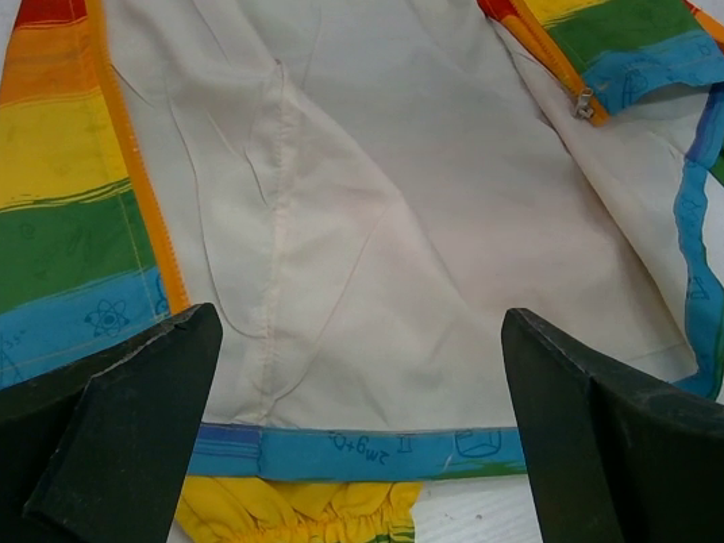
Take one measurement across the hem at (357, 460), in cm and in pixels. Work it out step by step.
True span ≈ 2.2 cm
Opposite edges: (357, 431), (357, 481)
Span in the image = 481 - 431 = 50 px
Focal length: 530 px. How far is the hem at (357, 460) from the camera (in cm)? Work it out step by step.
Distance = focal length × true span / span in the image = 530 × 2.2 / 50 = 23.3 cm
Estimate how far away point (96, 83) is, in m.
0.286
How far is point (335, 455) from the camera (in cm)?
23.9
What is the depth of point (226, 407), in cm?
23.3
